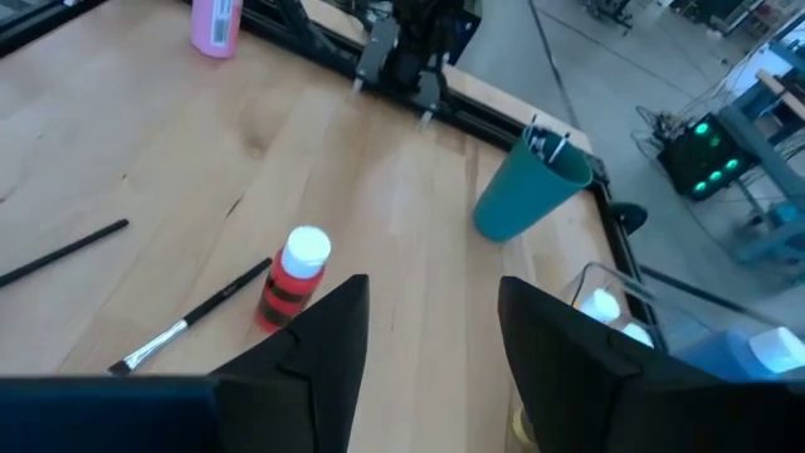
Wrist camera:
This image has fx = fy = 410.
[request] How do the white cap at pixel column 306, row 252 and the teal cup at pixel column 532, row 184 compare, which is closer to the camera?
[reply] white cap
[request] Across, is the white cap at pixel column 306, row 252 bigger than 5 cm? Answer yes or no.
[reply] no
